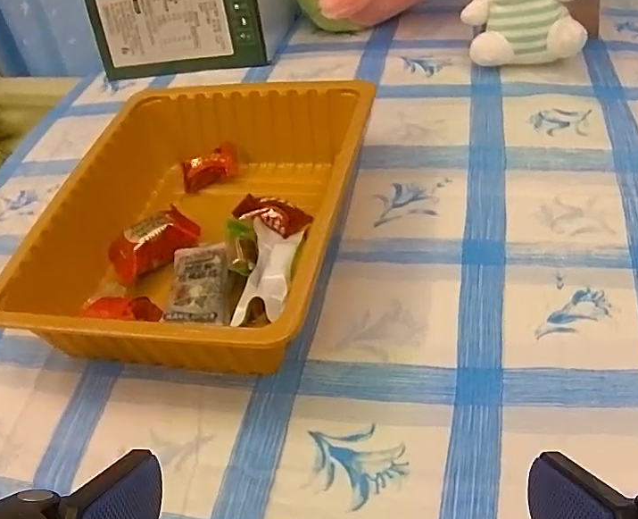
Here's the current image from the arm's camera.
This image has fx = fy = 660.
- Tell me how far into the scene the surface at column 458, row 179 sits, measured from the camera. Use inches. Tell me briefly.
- In camera coordinates, the surface at column 458, row 179 has a depth of 19.9 inches.
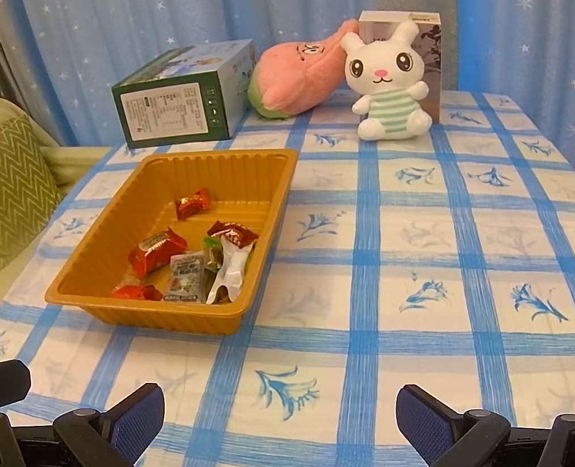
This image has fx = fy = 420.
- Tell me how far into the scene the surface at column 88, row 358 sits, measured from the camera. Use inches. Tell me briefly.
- In camera coordinates, the surface at column 88, row 358 has a depth of 14.9 inches.
